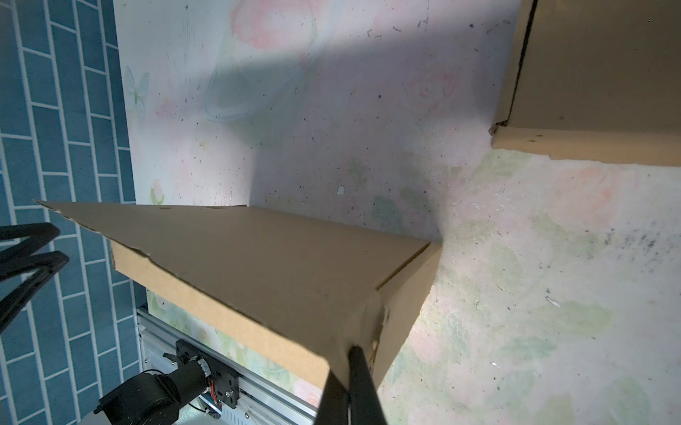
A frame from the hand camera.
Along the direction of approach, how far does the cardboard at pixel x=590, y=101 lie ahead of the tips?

The cardboard at pixel x=590, y=101 is 3.9 inches ahead.

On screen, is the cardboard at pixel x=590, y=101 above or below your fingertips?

The cardboard at pixel x=590, y=101 appears above the fingertips in the photo.

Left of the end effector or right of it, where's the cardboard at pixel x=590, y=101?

From what I can see, right.

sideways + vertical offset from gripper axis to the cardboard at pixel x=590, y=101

Move 5.9 inches to the right and 3.3 inches up.

